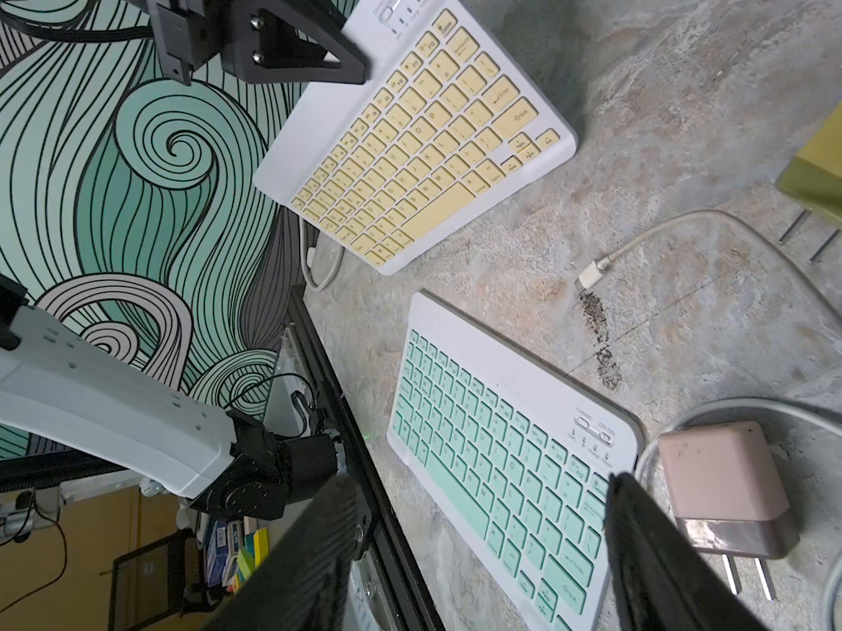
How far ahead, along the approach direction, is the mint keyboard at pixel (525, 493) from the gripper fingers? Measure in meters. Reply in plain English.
The fingertips would draw level with the mint keyboard at pixel (525, 493) after a forward move of 0.123m.
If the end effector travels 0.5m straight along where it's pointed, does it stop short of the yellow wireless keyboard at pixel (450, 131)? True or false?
False.
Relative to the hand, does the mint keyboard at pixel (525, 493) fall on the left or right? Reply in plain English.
To center on the mint keyboard at pixel (525, 493), the arm must translate right.
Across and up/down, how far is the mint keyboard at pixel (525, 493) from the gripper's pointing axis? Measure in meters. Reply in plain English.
Aligning the claw with the mint keyboard at pixel (525, 493) in gripper coordinates takes 0.034m right and 0.169m down.
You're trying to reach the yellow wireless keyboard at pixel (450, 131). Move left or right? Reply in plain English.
Relative to the end effector, the yellow wireless keyboard at pixel (450, 131) falls on the left.
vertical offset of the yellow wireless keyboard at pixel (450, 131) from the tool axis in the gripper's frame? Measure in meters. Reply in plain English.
The up/down move of the end effector in its own frame that lines it up with the yellow wireless keyboard at pixel (450, 131) is 0.033m up.
